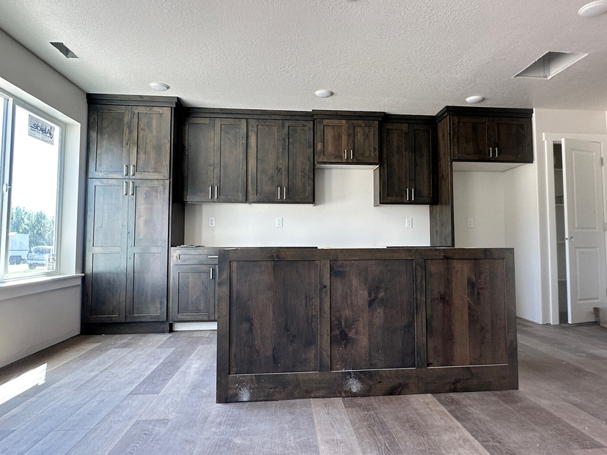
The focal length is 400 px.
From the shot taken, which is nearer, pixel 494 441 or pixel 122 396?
pixel 494 441

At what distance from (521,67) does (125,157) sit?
4.05 meters

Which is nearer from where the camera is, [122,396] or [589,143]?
[122,396]

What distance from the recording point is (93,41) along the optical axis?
10.4 feet

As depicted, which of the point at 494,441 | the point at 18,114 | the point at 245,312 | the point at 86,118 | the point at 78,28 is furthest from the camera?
the point at 86,118

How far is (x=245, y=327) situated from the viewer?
240 cm

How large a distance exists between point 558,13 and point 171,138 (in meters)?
3.71

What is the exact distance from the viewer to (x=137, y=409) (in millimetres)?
2312

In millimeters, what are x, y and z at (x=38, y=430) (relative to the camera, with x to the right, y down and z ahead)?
(-1301, 1001, 2081)

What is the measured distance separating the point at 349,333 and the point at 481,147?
3.23m

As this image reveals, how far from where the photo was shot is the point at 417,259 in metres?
2.49

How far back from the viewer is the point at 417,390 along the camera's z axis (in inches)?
95.6

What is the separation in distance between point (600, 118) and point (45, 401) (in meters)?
6.01

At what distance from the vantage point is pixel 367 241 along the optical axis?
16.9 ft

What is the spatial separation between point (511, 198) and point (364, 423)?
4.10 m

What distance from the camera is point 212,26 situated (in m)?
2.87

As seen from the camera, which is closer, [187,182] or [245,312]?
[245,312]

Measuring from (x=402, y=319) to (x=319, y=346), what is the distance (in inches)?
21.2

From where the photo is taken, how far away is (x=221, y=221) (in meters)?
5.02

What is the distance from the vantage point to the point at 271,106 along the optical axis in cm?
463

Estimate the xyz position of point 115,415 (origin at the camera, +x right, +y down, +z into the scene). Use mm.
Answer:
(-1005, 1009, 2239)

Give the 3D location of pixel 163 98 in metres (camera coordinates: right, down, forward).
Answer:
(-1.51, -1.41, 4.42)

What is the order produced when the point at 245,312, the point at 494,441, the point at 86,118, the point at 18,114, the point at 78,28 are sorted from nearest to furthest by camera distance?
the point at 494,441 → the point at 245,312 → the point at 78,28 → the point at 18,114 → the point at 86,118
